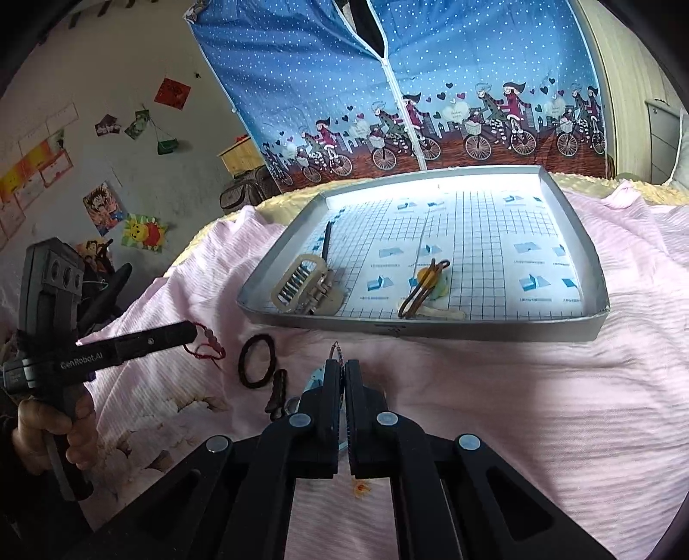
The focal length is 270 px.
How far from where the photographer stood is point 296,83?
0.787 metres

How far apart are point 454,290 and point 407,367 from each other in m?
0.084

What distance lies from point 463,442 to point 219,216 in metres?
2.556

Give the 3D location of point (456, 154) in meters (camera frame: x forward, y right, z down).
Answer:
(0.772, 0.411, -0.517)

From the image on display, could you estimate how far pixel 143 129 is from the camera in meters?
1.400

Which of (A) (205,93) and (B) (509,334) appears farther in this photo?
(A) (205,93)

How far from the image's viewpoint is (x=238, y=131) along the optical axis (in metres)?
2.155

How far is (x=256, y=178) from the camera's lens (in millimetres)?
1269

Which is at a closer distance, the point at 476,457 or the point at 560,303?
the point at 476,457

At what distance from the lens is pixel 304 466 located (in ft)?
0.211

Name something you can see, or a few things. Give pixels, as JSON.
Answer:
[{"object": "dark hair tie", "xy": [257, 361]}, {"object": "red bead bracelet", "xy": [207, 345]}]

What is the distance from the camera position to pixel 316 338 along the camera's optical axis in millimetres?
232

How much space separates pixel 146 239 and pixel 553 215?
2307mm

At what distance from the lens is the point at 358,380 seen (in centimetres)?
10.2

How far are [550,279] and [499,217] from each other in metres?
0.106

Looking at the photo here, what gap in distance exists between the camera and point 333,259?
315 mm

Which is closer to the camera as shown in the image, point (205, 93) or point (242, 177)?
point (242, 177)

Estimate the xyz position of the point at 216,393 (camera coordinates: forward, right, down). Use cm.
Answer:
(23.8, -12.6, 9.5)
